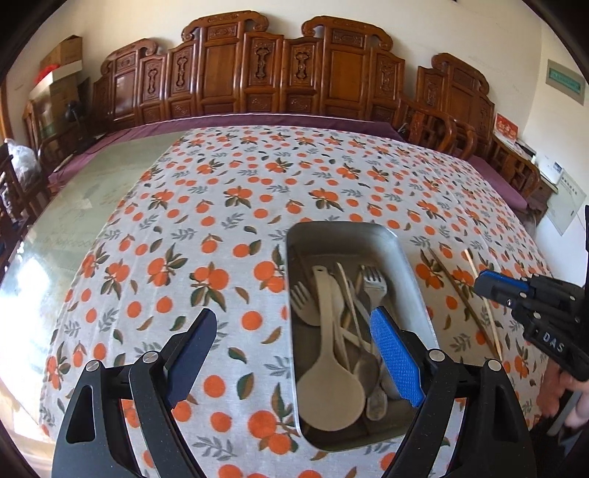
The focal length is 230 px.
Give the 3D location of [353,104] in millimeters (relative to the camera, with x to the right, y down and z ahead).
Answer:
(331, -816, 1047)

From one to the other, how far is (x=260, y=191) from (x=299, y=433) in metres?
0.34

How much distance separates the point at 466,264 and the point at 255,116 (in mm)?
1119

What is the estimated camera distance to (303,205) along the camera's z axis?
338 millimetres

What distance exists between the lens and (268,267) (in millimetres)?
260

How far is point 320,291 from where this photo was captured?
8.40 inches

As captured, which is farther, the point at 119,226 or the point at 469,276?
the point at 119,226

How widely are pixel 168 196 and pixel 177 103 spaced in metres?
1.14

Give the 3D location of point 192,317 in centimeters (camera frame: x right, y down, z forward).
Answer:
(-10.5, 6.9, 21.0)

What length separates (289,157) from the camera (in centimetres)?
44.9

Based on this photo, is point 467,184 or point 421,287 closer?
point 421,287

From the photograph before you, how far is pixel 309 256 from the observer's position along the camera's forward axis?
0.27 metres

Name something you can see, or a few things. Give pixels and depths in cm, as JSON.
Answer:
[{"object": "orange-print tablecloth", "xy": [221, 205], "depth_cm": 32.9}, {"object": "metal tray", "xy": [359, 235], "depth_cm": 24.9}, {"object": "big spoon", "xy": [329, 397], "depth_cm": 14.6}]

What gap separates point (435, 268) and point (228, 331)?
0.28 meters

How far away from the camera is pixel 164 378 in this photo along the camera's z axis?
0.205ft

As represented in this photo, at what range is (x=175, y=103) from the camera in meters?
1.01

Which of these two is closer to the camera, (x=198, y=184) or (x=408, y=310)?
(x=408, y=310)

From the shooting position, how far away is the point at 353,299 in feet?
0.73
